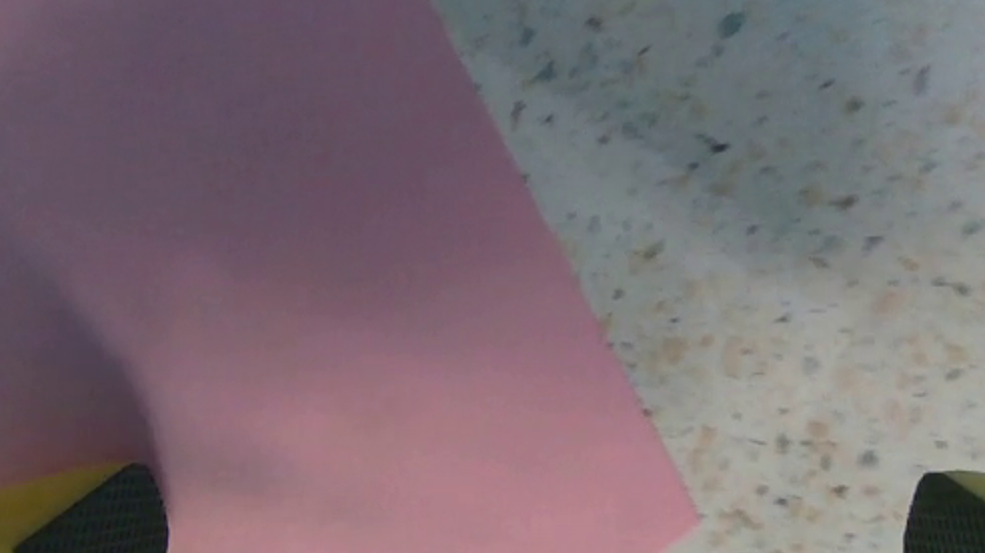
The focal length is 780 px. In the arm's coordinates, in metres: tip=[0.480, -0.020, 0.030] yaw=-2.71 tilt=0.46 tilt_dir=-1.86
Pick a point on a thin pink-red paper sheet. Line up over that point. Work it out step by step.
Thin pink-red paper sheet: pixel (213, 229)
Where the gripper would land: (499, 454)
Offset right in the image ≈ -0.035 m
Offset up in the image ≈ 0.032 m
Image right, in the arm's axes = (cos(yaw), sin(yaw)) = (cos(-2.71), sin(-2.71)) = (-0.908, -0.418)
Image up, in the arm's axes = (-sin(yaw), cos(yaw)) = (0.418, -0.908)
Move = offset right × image right + offset up × image up = -0.035 × (-0.908, -0.418) + 0.032 × (0.418, -0.908) = (0.045, -0.014) m
Goal = tip + move = (0.480, -0.020) + (0.045, -0.014) = (0.525, -0.034) m
Distance to move = √(0.045² + (-0.014)²) = 0.047 m
Lined up before moving (within 0.02 m)? 0.047 ≥ 0.02, so no
